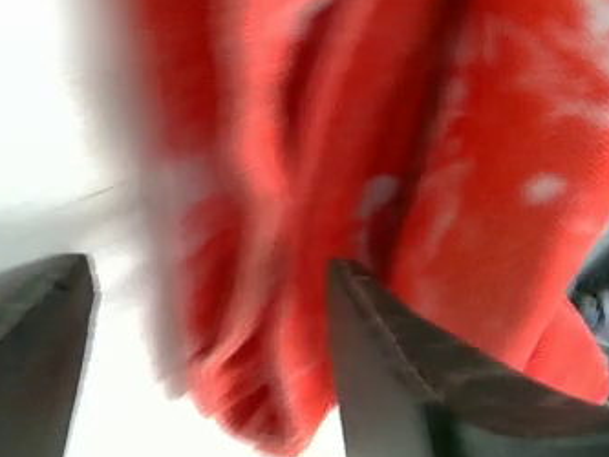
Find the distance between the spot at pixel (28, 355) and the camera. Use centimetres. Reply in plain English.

From the viewpoint of this photo, the spot at pixel (28, 355) is 10.4 centimetres away.

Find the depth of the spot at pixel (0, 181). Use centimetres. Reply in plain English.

In camera coordinates, the spot at pixel (0, 181) has a depth of 12.2 centimetres.

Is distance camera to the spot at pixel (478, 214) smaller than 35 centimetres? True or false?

True.

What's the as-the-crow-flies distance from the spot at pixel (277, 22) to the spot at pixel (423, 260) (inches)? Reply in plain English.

The spot at pixel (423, 260) lies at a distance from the spot at pixel (277, 22) of about 2.7 inches.

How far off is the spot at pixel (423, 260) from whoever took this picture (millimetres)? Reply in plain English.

Seen from the camera, the spot at pixel (423, 260) lies at a depth of 161 millimetres.

